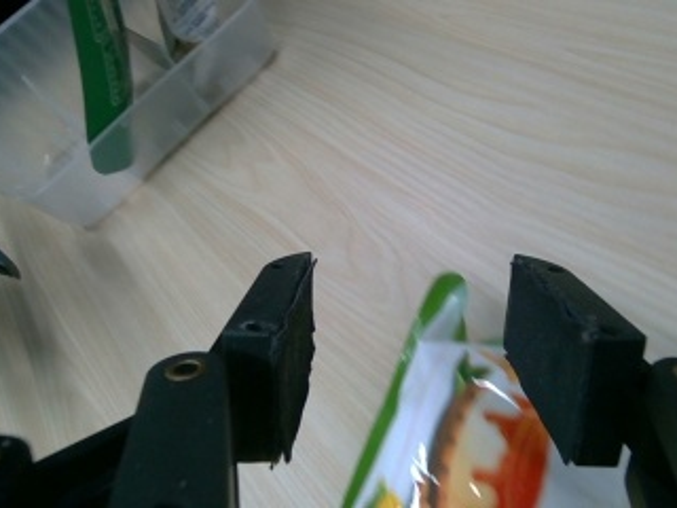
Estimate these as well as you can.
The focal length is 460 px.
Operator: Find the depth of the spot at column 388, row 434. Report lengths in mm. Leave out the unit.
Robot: 154
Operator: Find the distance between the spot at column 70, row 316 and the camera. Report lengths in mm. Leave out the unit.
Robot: 321
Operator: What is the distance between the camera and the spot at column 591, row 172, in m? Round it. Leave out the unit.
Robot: 0.22
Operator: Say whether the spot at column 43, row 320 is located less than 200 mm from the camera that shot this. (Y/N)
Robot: N
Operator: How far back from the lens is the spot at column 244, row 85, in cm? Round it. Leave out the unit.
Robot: 38
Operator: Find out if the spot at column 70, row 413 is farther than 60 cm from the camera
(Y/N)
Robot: N
